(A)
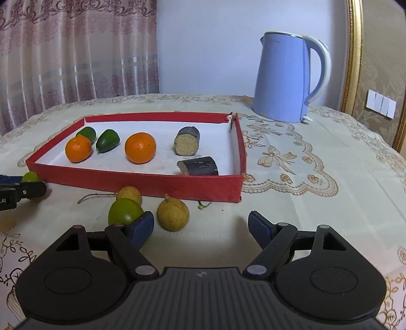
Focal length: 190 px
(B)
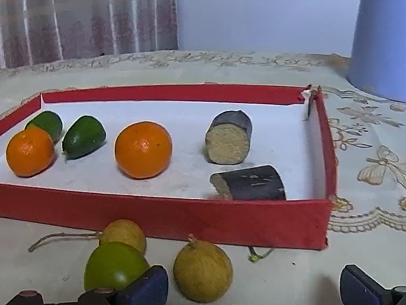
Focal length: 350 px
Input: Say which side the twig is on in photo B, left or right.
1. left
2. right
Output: 1
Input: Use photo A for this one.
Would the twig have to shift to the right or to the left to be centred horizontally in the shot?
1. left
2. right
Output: 2
